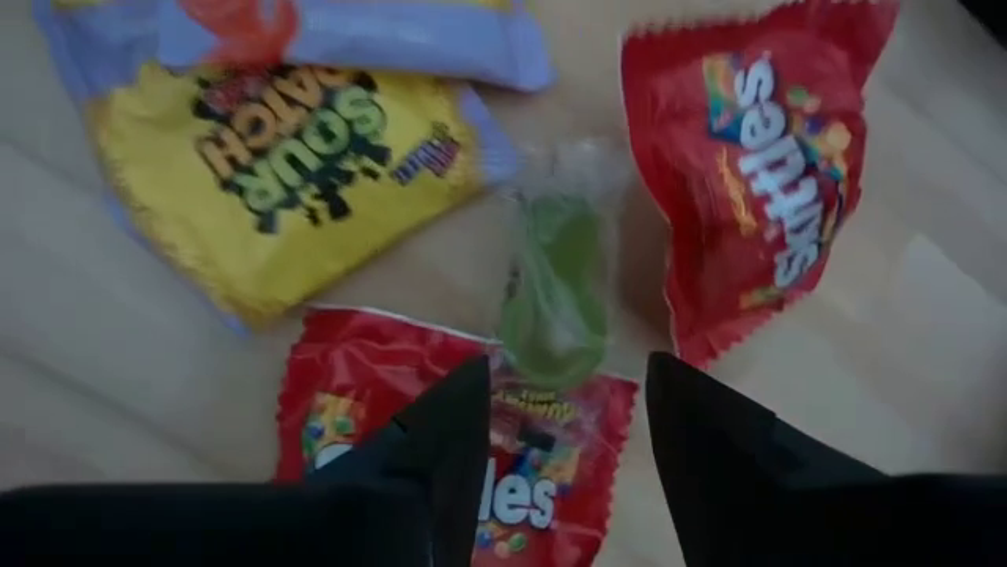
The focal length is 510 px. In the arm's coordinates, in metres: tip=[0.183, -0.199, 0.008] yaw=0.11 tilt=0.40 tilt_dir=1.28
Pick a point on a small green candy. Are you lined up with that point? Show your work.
Small green candy: at (554, 292)
Where the gripper would land: (547, 366)
Offset right in the picture ~ 0.001 m
Offset up in the picture ~ 0.017 m
Picture right, in the arm's axes = (cos(yaw), sin(yaw)) = (cos(0.11), sin(0.11)) = (0.994, 0.110)
Picture up, in the arm's axes = (-sin(yaw), cos(yaw)) = (-0.110, 0.994)
Move = offset right * picture right + offset up * picture up = 0.001 * (0.994, 0.110) + 0.017 * (-0.110, 0.994) = (-0.001, 0.017) m
New position = tip + move = (0.183, -0.199) + (-0.001, 0.017) = (0.182, -0.182) m
Length of the move = sqrt((-0.001)**2 + 0.017**2) = 0.017 m
Lined up (within 0.02 m)? 0.017 < 0.02, so yes
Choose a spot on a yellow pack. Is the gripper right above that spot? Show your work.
Yellow pack: at (291, 158)
Where the gripper would land: (547, 366)
Offset right in the picture ~ -0.057 m
Offset up in the picture ~ 0.047 m
Picture right, in the arm's axes = (cos(yaw), sin(yaw)) = (cos(0.11), sin(0.11)) = (0.994, 0.110)
Picture up, in the arm's axes = (-sin(yaw), cos(yaw)) = (-0.110, 0.994)
Move = offset right * picture right + offset up * picture up = -0.057 * (0.994, 0.110) + 0.047 * (-0.110, 0.994) = (-0.062, 0.040) m
New position = tip + move = (0.183, -0.199) + (-0.062, 0.040) = (0.121, -0.159) m
Length of the move = sqrt((-0.062)**2 + 0.040**2) = 0.074 m
Lined up (within 0.02 m)? 0.074 >= 0.02, so no
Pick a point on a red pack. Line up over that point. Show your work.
Red pack: at (762, 174)
Where the gripper would land: (547, 366)
Offset right in the picture ~ 0.041 m
Offset up in the picture ~ 0.042 m
Picture right, in the arm's axes = (cos(yaw), sin(yaw)) = (cos(0.11), sin(0.11)) = (0.994, 0.110)
Picture up, in the arm's axes = (-sin(yaw), cos(yaw)) = (-0.110, 0.994)
Move = offset right * picture right + offset up * picture up = 0.041 * (0.994, 0.110) + 0.042 * (-0.110, 0.994) = (0.036, 0.046) m
New position = tip + move = (0.183, -0.199) + (0.036, 0.046) = (0.219, -0.153) m
Length of the move = sqrt(0.036**2 + 0.046**2) = 0.058 m
Already lined up (within 0.02 m)? 0.058 >= 0.02, so no
